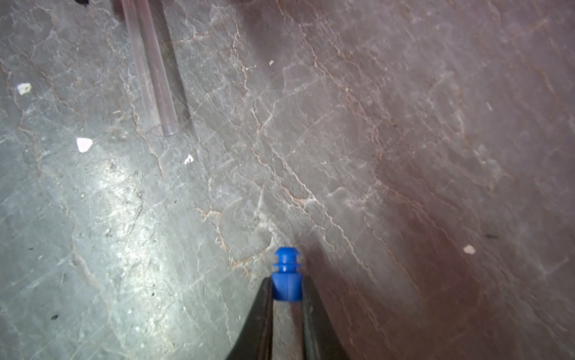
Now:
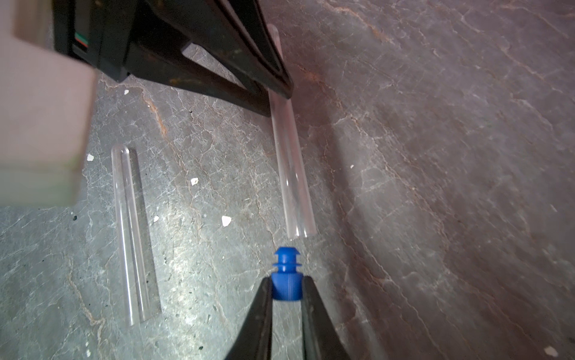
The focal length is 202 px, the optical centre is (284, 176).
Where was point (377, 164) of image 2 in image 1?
[304, 59]
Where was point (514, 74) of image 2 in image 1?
out of view
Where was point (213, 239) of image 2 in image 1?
[64, 171]
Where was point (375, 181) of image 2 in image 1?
[301, 82]
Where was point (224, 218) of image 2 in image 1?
[80, 140]
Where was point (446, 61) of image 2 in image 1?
out of view
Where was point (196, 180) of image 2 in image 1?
[27, 87]
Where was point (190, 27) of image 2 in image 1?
moved
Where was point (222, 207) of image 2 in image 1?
[77, 125]
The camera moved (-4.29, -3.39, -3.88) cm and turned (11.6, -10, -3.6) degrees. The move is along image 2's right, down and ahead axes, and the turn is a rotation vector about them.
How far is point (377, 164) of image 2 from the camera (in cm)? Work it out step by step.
Match in image 1: (304, 59)
Lens distortion: small, but non-square pixels can throw off triangulation
Estimated depth ≈ 18.6 cm
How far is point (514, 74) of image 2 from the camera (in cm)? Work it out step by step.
Match in image 1: out of view, so can't triangulate
Estimated depth ≈ 21.2 cm
